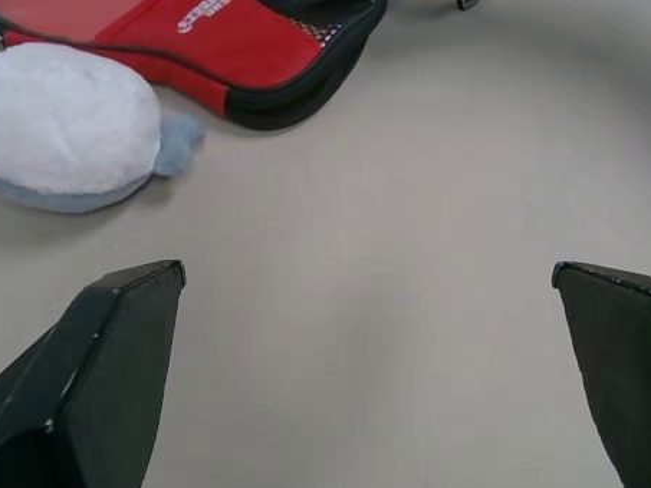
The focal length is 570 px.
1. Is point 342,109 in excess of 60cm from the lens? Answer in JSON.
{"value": false}
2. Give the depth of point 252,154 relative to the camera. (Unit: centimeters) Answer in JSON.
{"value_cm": 25.5}
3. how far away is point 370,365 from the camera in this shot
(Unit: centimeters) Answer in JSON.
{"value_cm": 18.9}
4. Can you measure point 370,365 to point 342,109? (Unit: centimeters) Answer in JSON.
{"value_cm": 13.2}
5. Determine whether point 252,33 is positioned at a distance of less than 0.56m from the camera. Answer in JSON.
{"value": true}
